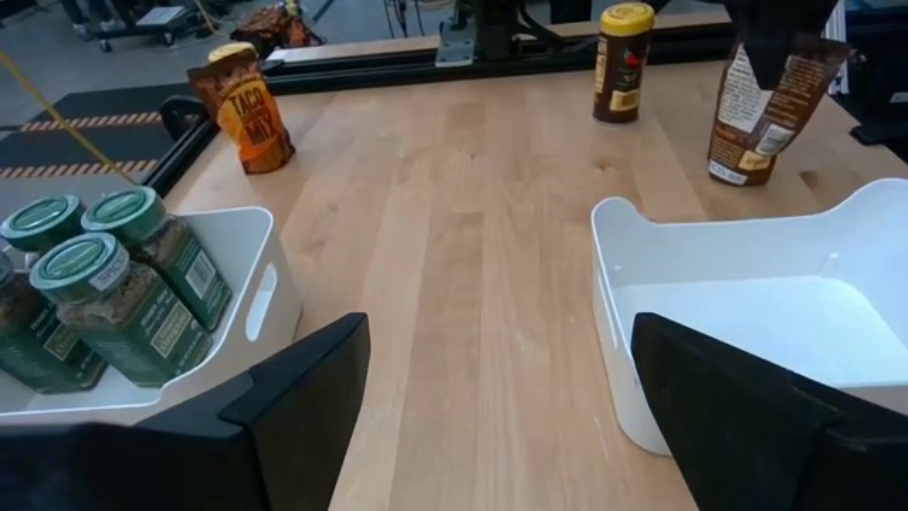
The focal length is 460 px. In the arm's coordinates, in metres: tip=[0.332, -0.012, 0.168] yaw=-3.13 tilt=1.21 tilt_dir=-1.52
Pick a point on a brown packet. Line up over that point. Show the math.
Brown packet: at (761, 115)
Spot straight below the gripper: below the image
Error right in the image ≈ 0.216 m
Error up in the image ≈ 0.269 m
Image right, in the arm's axes = (cos(yaw), sin(yaw)) = (cos(-3.13), sin(-3.13)) = (-1.000, -0.012)
Image up, in the arm's axes = (-sin(yaw), cos(yaw)) = (0.012, -1.000)
Move = error right * image right + error up * image up = 0.216 * (-1.000, -0.012) + 0.269 * (0.012, -1.000) = (-0.213, -0.272) m
New position = tip + move = (0.332, -0.012) + (-0.213, -0.272) = (0.119, -0.284) m
Distance to move = sqrt((-0.213)^2 + (-0.272)^2) = 0.345 m
Lined up to begin with (within 0.02 m)? 0.345 >= 0.02, so no
